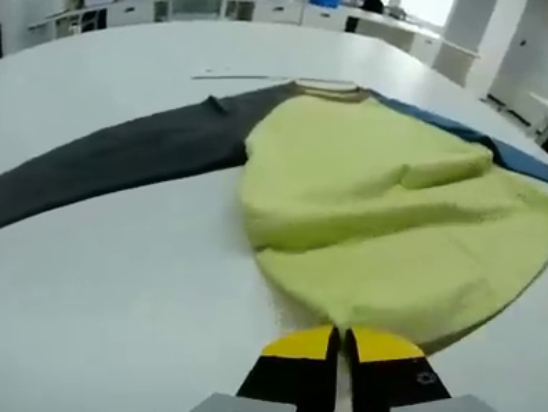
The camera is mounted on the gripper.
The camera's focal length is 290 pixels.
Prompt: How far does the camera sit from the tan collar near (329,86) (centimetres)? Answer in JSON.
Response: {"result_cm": 45.1}

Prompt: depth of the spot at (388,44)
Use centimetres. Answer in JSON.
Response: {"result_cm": 90.1}

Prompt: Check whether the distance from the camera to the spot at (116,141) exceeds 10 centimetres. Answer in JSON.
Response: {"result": true}

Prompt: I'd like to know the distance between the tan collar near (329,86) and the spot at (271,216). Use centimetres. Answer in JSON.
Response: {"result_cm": 34.1}

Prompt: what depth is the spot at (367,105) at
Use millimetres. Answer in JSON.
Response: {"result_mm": 396}

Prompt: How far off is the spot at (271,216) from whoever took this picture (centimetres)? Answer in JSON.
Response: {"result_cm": 19.1}

